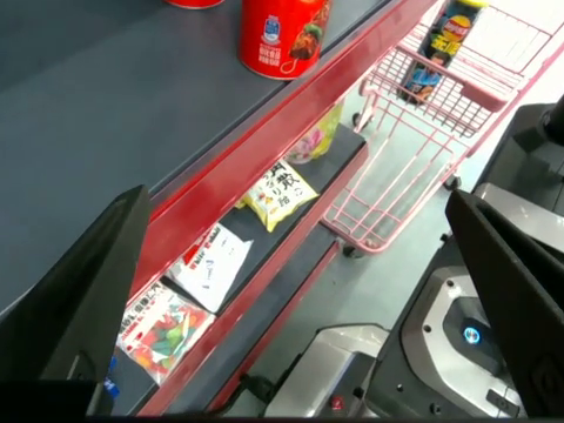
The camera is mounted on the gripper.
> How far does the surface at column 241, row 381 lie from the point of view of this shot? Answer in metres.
0.960 m
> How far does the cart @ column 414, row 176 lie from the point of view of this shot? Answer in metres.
1.472 m
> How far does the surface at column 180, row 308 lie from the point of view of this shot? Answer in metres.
0.580 m
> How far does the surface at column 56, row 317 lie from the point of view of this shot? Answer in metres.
0.075 m
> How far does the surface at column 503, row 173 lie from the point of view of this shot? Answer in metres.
0.485 m
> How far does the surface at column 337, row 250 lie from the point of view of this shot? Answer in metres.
1.274 m
